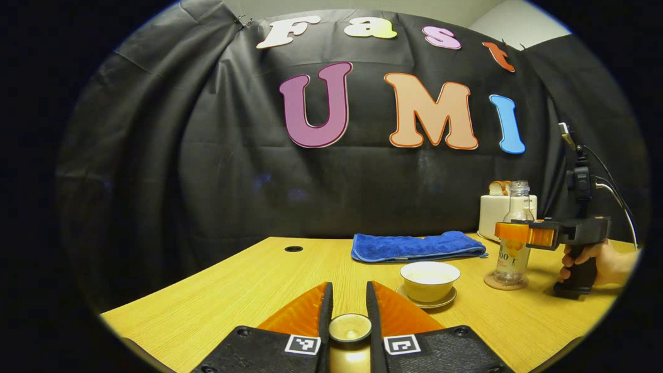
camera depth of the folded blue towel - 0.412 meters
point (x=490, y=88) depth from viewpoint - 0.551 meters
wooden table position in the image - (x=250, y=293)
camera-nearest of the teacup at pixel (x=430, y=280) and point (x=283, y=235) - The teacup at pixel (x=430, y=280)
